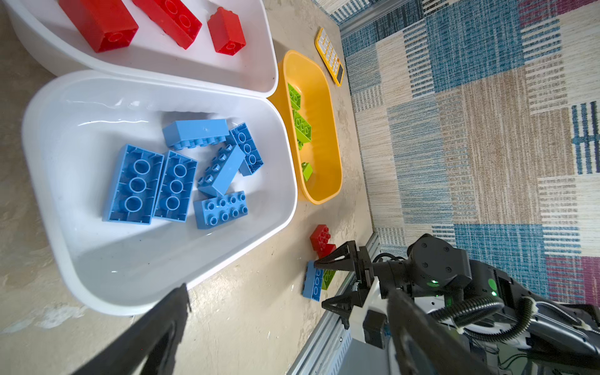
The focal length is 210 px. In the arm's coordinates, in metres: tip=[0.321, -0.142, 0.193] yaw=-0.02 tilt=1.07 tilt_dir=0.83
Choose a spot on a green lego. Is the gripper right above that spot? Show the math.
Green lego: pixel (303, 127)
Going straight down, the gripper lands at: (147, 270)
Offset right in the image ≈ 0.222 m
Offset up in the image ≈ 0.220 m
Image right, in the arm's axes = (cos(yaw), sin(yaw)) = (cos(-0.02), sin(-0.02)) = (1.000, -0.020)
Image up, in the arm's axes = (-sin(yaw), cos(yaw)) = (0.020, 1.000)
Move = offset right × image right + offset up × image up = 0.222 × (1.000, -0.020) + 0.220 × (0.020, 1.000) = (0.226, 0.216) m
Goal = tip + move = (0.321, -0.142) + (0.226, 0.216) = (0.547, 0.074) m
Length of the move = √(0.226² + 0.216²) = 0.313 m
Lined up (within 0.02 m)? 0.313 ≥ 0.02, so no
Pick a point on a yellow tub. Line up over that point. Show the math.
Yellow tub: pixel (301, 73)
Going straight down, the gripper lands at: (147, 270)
Offset right in the image ≈ 0.211 m
Offset up in the image ≈ 0.323 m
Image right, in the arm's axes = (cos(yaw), sin(yaw)) = (cos(-0.02), sin(-0.02)) = (1.000, -0.020)
Image up, in the arm's axes = (-sin(yaw), cos(yaw)) = (0.020, 1.000)
Move = offset right × image right + offset up × image up = 0.211 × (1.000, -0.020) + 0.323 × (0.020, 1.000) = (0.217, 0.319) m
Goal = tip + move = (0.321, -0.142) + (0.217, 0.319) = (0.538, 0.177) m
Length of the move = √(0.217² + 0.319²) = 0.386 m
Already lined up (within 0.02 m)? 0.386 ≥ 0.02, so no
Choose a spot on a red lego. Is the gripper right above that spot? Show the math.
Red lego: pixel (103, 20)
Going straight down, the gripper lands at: (147, 270)
Offset right in the image ≈ -0.070 m
Offset up in the image ≈ 0.189 m
Image right, in the arm's axes = (cos(yaw), sin(yaw)) = (cos(-0.02), sin(-0.02)) = (1.000, -0.020)
Image up, in the arm's axes = (-sin(yaw), cos(yaw)) = (0.020, 1.000)
Move = offset right × image right + offset up × image up = -0.070 × (1.000, -0.020) + 0.189 × (0.020, 1.000) = (-0.066, 0.190) m
Goal = tip + move = (0.321, -0.142) + (-0.066, 0.190) = (0.255, 0.048) m
Length of the move = √((-0.066)² + 0.190²) = 0.201 m
Lined up (within 0.02 m)? 0.201 ≥ 0.02, so no
